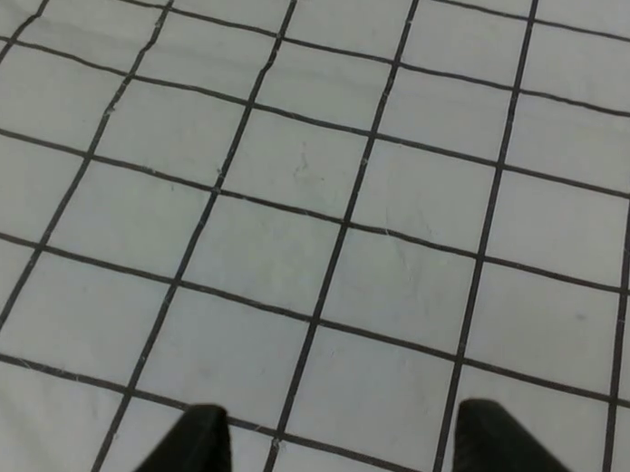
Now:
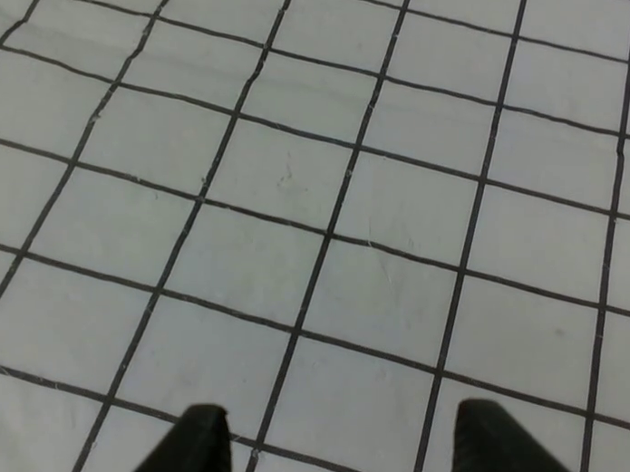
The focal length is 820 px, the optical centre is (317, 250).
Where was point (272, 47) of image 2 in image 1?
[285, 36]
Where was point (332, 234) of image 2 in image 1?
[349, 222]
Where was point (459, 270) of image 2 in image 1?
[477, 257]
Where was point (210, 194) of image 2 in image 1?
[226, 185]
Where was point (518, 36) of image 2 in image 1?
[534, 19]
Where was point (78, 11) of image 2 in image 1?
[91, 4]
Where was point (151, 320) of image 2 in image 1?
[170, 311]
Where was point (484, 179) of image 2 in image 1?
[502, 165]
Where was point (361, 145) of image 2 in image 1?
[376, 133]
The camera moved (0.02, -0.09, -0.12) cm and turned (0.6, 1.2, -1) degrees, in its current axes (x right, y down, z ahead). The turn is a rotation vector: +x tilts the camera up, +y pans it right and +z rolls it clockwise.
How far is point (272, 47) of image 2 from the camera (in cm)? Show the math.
In image 1: (285, 36)
Lens distortion: small
Without the rotation = (285, 36) rotated by (-0.6, -1.2, 1) degrees = (272, 44)
Parallax in y = 44 - 47 = -3 px, too small to triangulate
Depth by eye ≈ 33.9 cm
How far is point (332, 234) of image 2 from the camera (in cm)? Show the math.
In image 1: (349, 222)
Lens distortion: small
Without the rotation = (349, 222) rotated by (-0.6, -1.2, 1) degrees = (332, 231)
Parallax in y = 231 - 234 = -3 px, too small to triangulate
Depth by eye ≈ 29.5 cm
